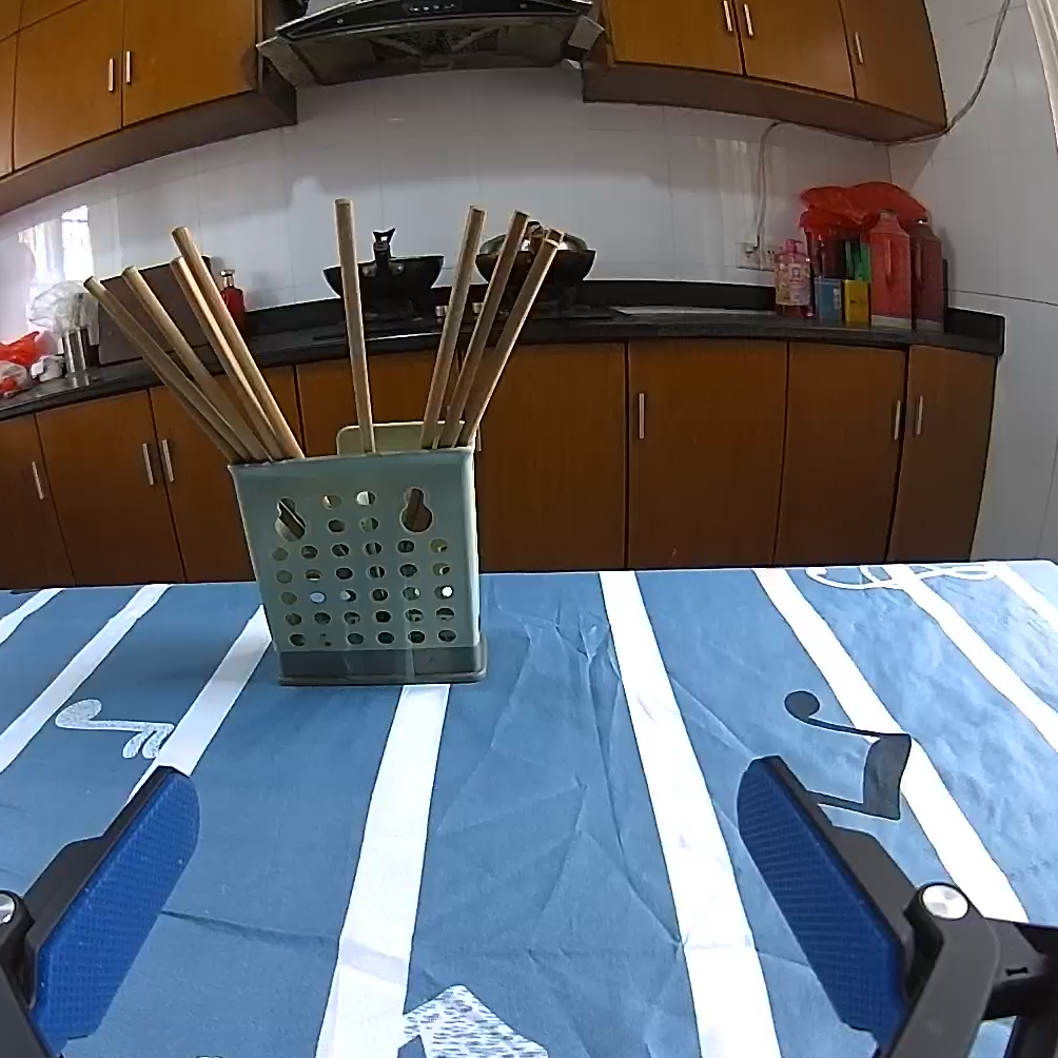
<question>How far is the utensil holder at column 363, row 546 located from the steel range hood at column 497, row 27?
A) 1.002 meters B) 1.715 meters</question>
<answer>B</answer>
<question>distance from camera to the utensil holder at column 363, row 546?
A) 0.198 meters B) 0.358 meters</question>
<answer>B</answer>
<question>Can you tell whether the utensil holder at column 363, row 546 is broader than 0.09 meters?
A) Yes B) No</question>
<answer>A</answer>
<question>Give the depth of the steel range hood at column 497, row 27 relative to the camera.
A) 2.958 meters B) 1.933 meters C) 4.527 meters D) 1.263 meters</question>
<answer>D</answer>
